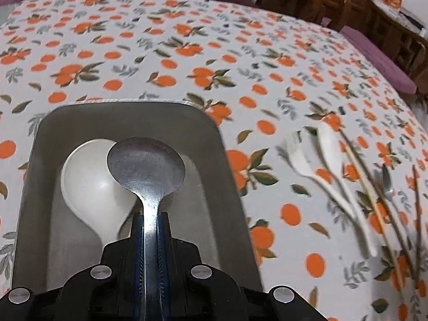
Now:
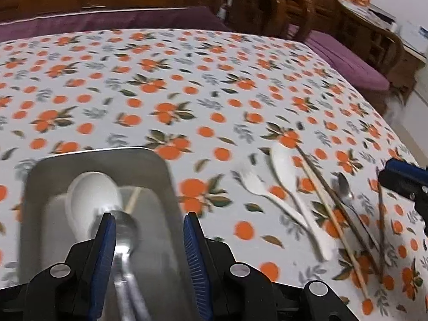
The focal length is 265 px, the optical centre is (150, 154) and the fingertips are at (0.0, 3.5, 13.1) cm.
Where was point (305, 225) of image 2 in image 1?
[352, 215]
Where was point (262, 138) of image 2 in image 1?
[306, 117]
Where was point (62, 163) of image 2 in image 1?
[84, 115]
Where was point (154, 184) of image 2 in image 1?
[193, 149]
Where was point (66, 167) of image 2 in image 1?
[88, 120]
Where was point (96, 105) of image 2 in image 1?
[127, 63]
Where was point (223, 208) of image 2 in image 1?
[269, 187]
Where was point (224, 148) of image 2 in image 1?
[268, 122]
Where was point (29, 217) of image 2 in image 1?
[37, 176]
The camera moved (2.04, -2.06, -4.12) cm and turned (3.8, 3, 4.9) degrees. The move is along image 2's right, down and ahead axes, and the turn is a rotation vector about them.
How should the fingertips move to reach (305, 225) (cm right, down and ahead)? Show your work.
In image 1: (352, 215)
Lens distortion: too large to triangulate
Depth by eye ≈ 23.9 cm
Right of the camera ≈ 16.4 cm
Down from the camera ≈ 7.5 cm
Offset = (right, down, depth) − fingertips = (16.4, 7.5, 23.9) − (0.0, 3.5, 13.1) = (16.4, 4.0, 10.8) cm
Would the fingertips close on that exact spot? no
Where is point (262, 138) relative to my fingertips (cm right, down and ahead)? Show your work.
In image 1: (306, 117)
Lens distortion: too large to triangulate
Depth by eye ≈ 33.5 cm
Right of the camera ≈ 15.2 cm
Down from the camera ≈ -2.2 cm
Offset = (right, down, depth) − fingertips = (15.2, -2.2, 33.5) − (0.0, 3.5, 13.1) = (15.2, -5.7, 20.4) cm
Would the fingertips close on that exact spot? no
